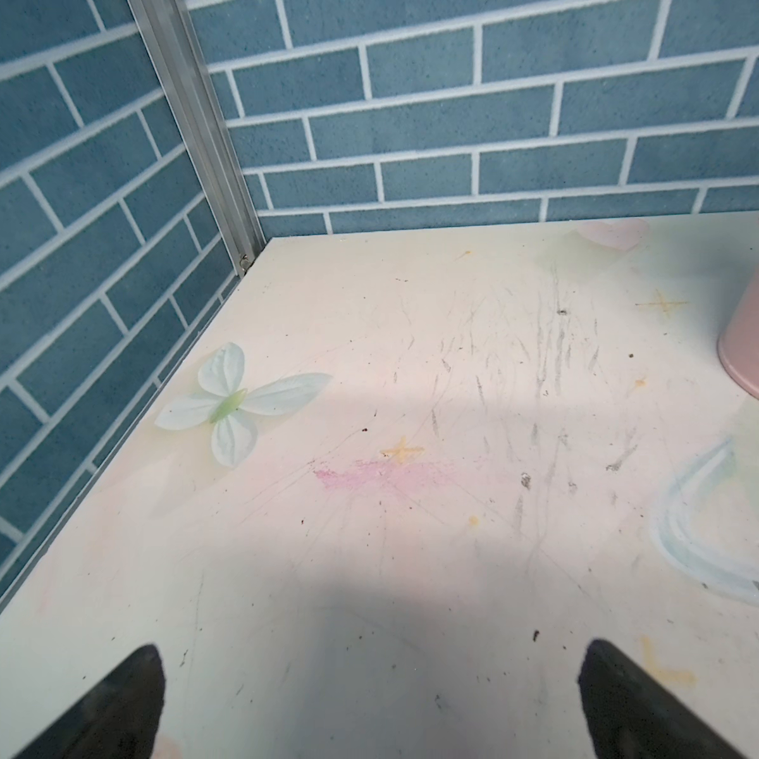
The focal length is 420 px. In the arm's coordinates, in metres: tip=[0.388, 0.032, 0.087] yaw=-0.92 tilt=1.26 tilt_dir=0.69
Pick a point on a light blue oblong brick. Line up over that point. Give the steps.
Light blue oblong brick: at (678, 96)
Going straight down, the gripper lands at: (404, 729)
Error right in the image ≈ 0.236 m
Error up in the image ≈ 0.347 m
Image right, in the arm's axes = (cos(yaw), sin(yaw)) = (cos(-0.92), sin(-0.92)) = (0.606, -0.796)
Image up, in the arm's axes = (-sin(yaw), cos(yaw)) = (0.796, 0.606)
Move = error right × image right + error up × image up = 0.236 × (0.606, -0.796) + 0.347 × (0.796, 0.606) = (0.419, 0.022) m
Target = tip + move = (0.388, 0.032) + (0.419, 0.022) = (0.807, 0.054) m
Distance to move = √(0.419² + 0.022²) = 0.420 m
Lined up before moving (within 0.02 m)? 0.420 ≥ 0.02, so no
